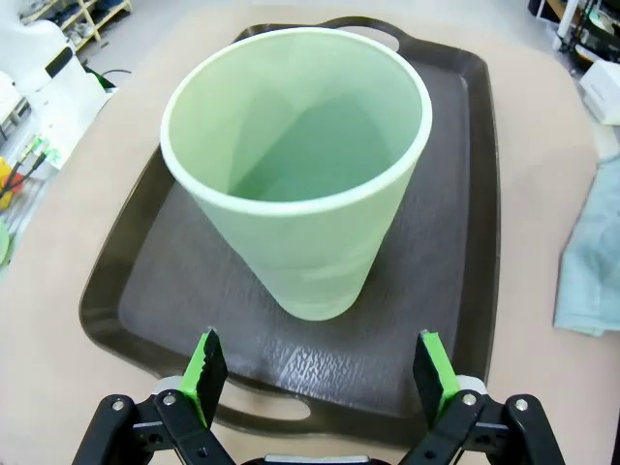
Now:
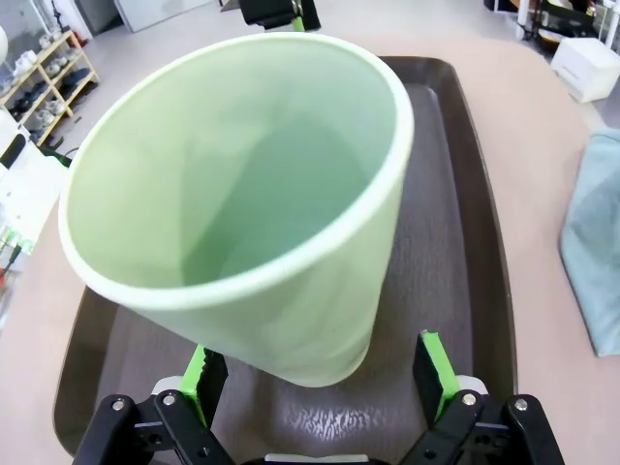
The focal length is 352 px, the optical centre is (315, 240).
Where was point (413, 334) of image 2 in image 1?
[416, 272]
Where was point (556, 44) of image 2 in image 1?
[590, 62]
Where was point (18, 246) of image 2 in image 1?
[44, 154]
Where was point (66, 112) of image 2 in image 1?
[94, 36]
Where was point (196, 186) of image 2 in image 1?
[288, 112]
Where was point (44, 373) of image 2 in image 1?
[70, 267]
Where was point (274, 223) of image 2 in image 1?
[335, 153]
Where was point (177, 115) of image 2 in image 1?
[289, 57]
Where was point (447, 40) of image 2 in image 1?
[485, 38]
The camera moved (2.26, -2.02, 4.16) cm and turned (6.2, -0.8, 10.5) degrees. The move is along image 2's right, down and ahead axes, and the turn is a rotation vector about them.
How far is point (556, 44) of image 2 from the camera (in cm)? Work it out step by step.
Match in image 1: (590, 62)
Lens distortion: too large to triangulate
Estimated depth ≈ 170.2 cm
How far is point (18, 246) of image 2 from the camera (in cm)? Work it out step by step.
Match in image 1: (44, 154)
Lens distortion: too large to triangulate
Estimated depth ≈ 45.0 cm
